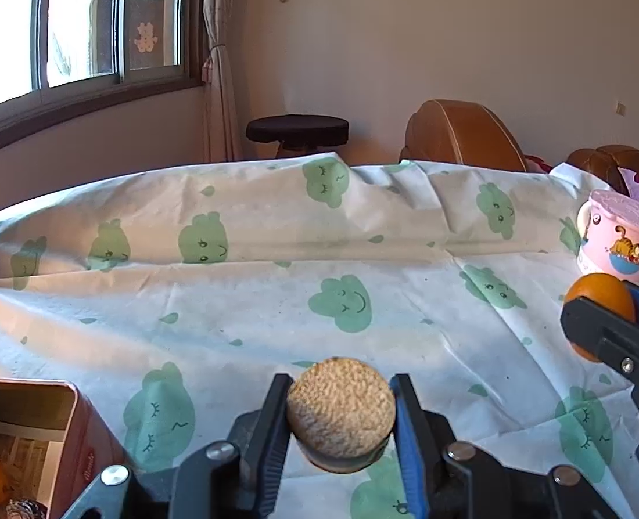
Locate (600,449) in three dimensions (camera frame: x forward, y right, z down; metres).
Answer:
(0.130, 0.157, 0.102)

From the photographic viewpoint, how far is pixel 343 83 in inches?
85.36

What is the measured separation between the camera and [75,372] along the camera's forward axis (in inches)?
7.07

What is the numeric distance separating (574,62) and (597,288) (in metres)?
2.67

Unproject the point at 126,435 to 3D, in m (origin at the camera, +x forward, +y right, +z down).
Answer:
(0.149, -0.103, 0.088)

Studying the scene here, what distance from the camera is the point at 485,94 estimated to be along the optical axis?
6.561 feet

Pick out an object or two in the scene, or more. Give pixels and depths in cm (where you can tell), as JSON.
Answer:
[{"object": "rough brown kiwi", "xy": [341, 417], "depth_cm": 9.8}, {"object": "dark tin box", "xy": [3, 397]}]

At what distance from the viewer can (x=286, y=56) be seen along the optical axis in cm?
212.9

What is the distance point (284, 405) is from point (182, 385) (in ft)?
0.35

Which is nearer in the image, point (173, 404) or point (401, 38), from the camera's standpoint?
point (173, 404)

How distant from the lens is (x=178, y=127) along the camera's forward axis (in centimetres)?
182.7

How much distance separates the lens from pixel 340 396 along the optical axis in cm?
10.3

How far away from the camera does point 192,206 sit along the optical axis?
0.992ft

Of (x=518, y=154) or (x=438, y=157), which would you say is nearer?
(x=518, y=154)

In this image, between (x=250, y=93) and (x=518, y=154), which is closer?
(x=518, y=154)

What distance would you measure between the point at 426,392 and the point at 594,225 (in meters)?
0.27

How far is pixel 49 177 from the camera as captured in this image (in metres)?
1.02

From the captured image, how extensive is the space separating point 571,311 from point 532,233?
0.27 meters
